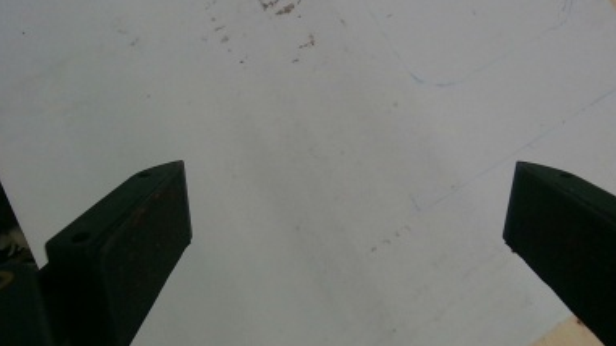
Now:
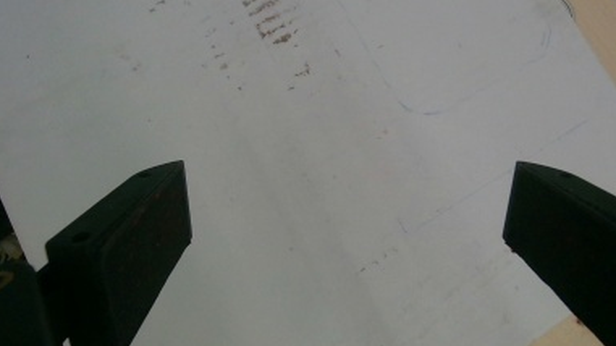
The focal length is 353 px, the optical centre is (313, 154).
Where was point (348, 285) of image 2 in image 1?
[358, 265]
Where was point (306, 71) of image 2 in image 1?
[311, 43]
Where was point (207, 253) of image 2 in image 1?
[210, 232]
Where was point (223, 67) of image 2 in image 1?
[224, 40]
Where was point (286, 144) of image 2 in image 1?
[291, 119]
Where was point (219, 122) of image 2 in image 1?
[220, 97]
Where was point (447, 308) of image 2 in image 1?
[463, 288]
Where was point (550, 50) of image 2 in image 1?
[572, 16]
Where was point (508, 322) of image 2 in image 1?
[529, 304]
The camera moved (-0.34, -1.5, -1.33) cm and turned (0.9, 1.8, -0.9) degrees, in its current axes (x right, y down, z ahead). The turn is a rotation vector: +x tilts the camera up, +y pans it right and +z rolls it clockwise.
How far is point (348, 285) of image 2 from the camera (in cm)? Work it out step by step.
Same point in image 1: (358, 265)
Lens distortion: small
Without the rotation = (358, 265) rotated by (-0.9, -1.8, 0.9) degrees = (345, 271)
Parallax in y = 271 - 285 = -14 px
Pixels from centre = 271 - 154 = 117 px
Depth = (focal length * move down - pixels from centre * move ahead) / parallax = (353 * (-1.5) - 117 * (-1.33)) / (-14) = (-529.5 - (-155.61)) / (-14) = -373.89 / (-14) = 26.7 cm
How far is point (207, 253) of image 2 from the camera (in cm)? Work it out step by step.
Same point in image 1: (210, 232)
Lens distortion: small
Without the rotation = (210, 232) rotated by (-0.9, -1.8, 0.9) degrees = (196, 237)
Parallax in y = 237 - 253 = -16 px
Pixels from centre = 237 - 154 = 83 px
Depth = (focal length * move down - pixels from centre * move ahead) / parallax = (353 * (-1.5) - 83 * (-1.33)) / (-16) = (-529.5 - (-110.39)) / (-16) = -419.11 / (-16) = 26.2 cm
